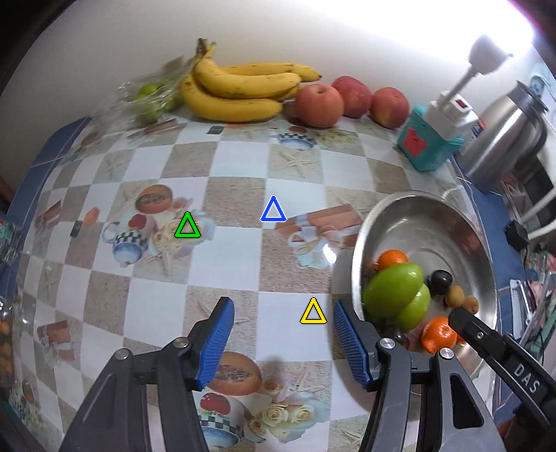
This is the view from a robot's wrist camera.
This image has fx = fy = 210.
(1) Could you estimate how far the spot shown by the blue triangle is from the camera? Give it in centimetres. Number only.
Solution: 21.8
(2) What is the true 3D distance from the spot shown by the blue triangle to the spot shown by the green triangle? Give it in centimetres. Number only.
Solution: 9.1
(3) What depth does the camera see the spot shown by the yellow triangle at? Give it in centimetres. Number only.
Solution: 18.3
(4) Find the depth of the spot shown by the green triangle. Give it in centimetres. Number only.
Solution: 20.5
